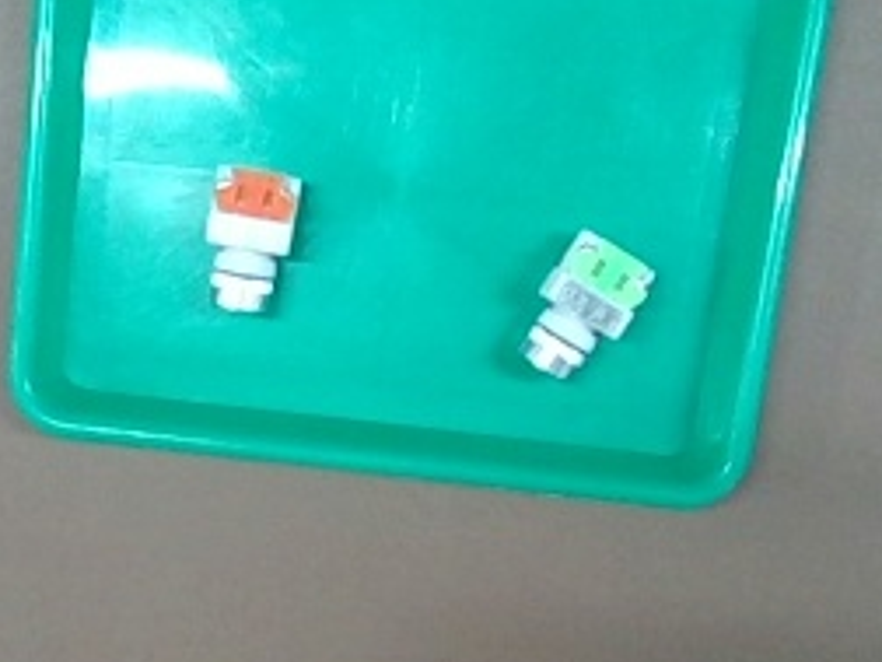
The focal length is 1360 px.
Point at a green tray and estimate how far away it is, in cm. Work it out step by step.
Pixel: (488, 71)
Opposite edges: (33, 136), (788, 220)
Size in pixels = sqrt((788 - 33)^2 + (220 - 136)^2) = 760 px
Real size ≈ 33.2 cm
Distance from the camera = focal length * real size / size in pixels = 1360 * 33.2 / 760 = 59.4 cm
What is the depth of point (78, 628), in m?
0.67
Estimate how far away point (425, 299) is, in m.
0.62
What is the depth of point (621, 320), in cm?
59.2
